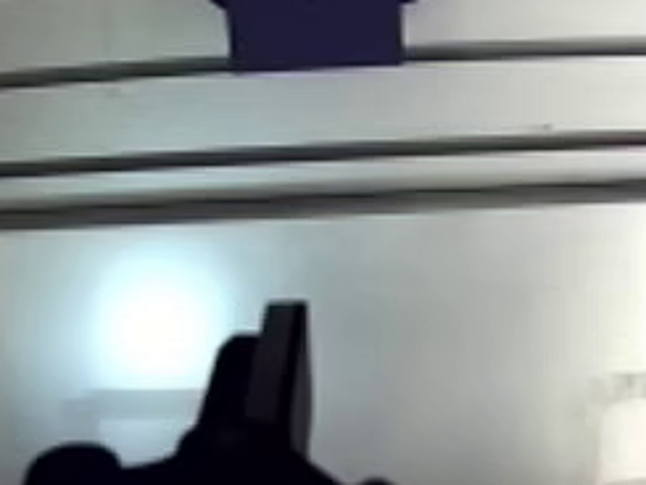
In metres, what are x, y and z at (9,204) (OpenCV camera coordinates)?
(-0.174, -0.020, 0.543)

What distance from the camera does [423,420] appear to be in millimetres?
580

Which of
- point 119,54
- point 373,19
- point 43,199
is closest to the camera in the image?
point 373,19

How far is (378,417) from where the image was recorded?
1.902 ft

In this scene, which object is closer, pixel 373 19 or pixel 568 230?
pixel 373 19

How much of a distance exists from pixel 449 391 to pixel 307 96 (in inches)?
7.41

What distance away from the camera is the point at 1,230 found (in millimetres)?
535

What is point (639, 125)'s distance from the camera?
508mm

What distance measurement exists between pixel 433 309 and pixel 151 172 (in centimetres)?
16.9

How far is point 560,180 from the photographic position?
52.4 centimetres

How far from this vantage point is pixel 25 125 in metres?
0.52

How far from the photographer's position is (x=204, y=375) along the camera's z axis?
0.57m

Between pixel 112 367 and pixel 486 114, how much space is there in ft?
0.83

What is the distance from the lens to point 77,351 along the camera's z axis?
56.6cm

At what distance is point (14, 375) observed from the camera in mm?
574

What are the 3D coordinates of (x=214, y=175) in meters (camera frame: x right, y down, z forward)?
(-0.057, -0.035, 0.531)

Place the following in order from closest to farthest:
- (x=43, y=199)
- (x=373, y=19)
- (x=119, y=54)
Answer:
(x=373, y=19), (x=119, y=54), (x=43, y=199)

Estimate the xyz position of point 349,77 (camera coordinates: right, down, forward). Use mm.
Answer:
(13, -83, 505)

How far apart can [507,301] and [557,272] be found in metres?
0.03

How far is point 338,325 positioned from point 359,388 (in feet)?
0.14

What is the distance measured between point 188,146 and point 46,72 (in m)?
0.09

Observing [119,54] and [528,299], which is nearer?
[119,54]

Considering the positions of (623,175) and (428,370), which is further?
(428,370)
